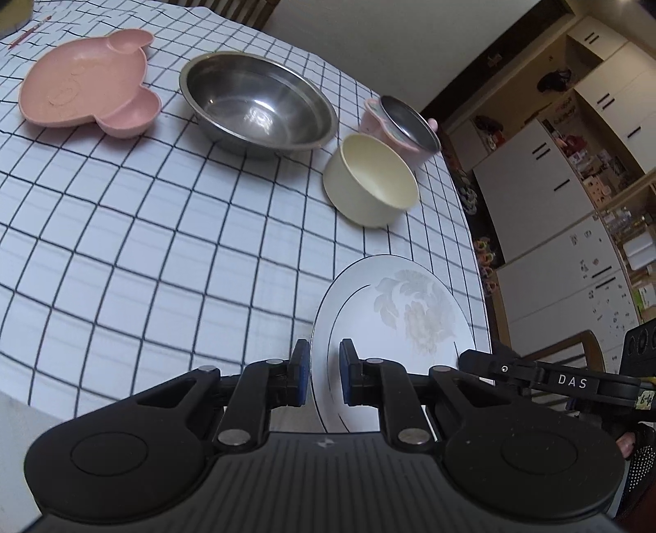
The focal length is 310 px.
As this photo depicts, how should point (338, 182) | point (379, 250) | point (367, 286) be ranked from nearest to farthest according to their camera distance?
1. point (367, 286)
2. point (338, 182)
3. point (379, 250)

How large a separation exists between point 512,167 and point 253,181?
245.2cm

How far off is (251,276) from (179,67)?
1.074 ft

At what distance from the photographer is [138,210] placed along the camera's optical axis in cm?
22.4

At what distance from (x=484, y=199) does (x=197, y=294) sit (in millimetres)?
2573

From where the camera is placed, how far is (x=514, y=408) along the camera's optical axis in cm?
6.2

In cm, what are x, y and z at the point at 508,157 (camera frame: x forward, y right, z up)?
(207.3, 152.5, 95.7)

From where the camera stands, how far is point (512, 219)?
1.957 metres

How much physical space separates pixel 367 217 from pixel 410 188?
82 millimetres

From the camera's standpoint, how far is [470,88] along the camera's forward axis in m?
2.457

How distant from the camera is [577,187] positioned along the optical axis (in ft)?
4.862

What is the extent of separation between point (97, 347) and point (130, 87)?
0.905ft

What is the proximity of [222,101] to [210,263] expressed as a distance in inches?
8.83

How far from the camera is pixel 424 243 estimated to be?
1.368ft

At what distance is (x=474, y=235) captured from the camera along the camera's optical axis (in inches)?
87.23

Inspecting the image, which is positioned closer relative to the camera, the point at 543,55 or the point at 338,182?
the point at 338,182

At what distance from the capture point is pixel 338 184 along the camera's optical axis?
1.040ft

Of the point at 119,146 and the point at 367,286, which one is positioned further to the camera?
the point at 119,146

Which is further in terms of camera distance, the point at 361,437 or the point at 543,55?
the point at 543,55

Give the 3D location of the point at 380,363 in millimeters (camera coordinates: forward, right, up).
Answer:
(103, 20, -32)

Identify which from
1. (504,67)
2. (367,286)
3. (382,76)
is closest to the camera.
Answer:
(367,286)

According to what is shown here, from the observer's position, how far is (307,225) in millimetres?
315

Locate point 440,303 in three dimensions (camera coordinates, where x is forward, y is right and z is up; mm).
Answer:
(219, 88, -22)
